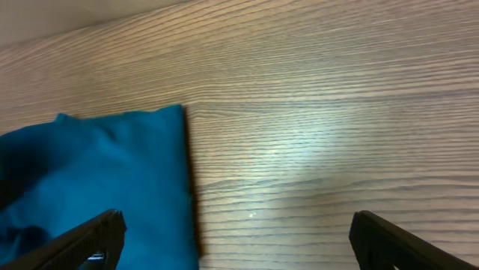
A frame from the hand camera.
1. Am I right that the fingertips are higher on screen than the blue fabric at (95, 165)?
No.
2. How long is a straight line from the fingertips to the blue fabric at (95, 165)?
11.2 in.
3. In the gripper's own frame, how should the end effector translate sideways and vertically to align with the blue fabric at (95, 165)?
7.3 in left, then 3.8 in down.
